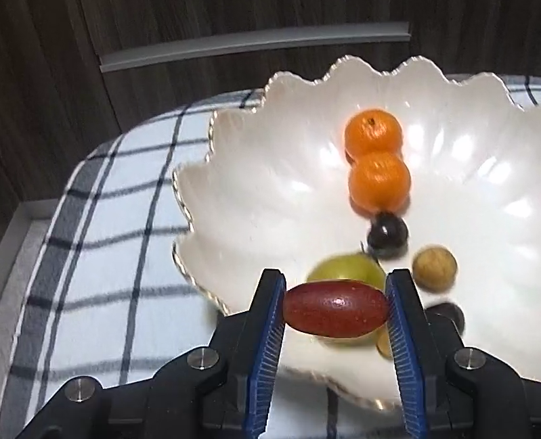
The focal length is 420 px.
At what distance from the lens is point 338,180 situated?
1.038 ft

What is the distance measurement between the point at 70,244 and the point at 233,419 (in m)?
0.277

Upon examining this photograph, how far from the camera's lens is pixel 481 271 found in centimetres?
24.3

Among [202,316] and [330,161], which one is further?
[330,161]

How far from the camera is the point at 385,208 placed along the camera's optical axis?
27.0 centimetres

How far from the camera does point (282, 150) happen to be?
12.24 inches

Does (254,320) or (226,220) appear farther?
(226,220)

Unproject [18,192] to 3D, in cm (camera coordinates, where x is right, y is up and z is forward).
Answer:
(-65.9, 5.1, 94.3)

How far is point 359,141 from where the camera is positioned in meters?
0.300

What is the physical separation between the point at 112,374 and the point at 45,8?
0.677m

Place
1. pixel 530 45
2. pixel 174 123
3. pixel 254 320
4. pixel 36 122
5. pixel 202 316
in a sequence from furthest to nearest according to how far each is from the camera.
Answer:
1. pixel 36 122
2. pixel 530 45
3. pixel 174 123
4. pixel 202 316
5. pixel 254 320

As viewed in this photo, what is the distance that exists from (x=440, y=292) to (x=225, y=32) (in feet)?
1.949

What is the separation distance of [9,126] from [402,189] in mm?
881

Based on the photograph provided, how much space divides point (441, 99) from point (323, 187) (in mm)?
123

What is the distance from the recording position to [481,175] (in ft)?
0.960

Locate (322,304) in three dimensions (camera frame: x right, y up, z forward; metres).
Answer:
(0.014, -0.023, 0.111)

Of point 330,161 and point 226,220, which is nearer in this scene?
point 226,220

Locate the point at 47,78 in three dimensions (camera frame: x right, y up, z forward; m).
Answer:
(-0.457, 0.262, 0.717)

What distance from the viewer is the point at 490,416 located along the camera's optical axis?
5.7 centimetres

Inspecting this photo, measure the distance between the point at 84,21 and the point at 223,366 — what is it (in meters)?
0.748

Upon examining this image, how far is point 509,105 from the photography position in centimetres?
27.9

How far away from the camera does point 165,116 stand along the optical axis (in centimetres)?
41.6

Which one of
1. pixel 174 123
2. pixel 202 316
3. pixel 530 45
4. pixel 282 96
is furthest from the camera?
pixel 530 45
